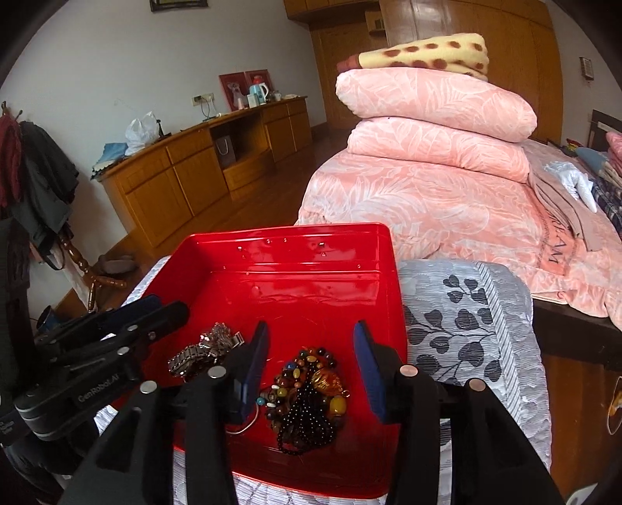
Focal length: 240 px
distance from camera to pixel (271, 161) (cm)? Estimated at 199.7 cm.
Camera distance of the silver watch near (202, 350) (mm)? It's roughly 205 mm from the lens.
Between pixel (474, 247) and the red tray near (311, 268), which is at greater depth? Pixel (474, 247) is deeper.
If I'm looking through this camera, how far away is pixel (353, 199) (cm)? Approximately 60.1 cm.
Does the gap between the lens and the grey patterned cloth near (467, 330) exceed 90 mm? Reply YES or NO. YES.
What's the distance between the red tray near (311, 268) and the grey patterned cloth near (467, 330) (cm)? roughly 18.6 cm
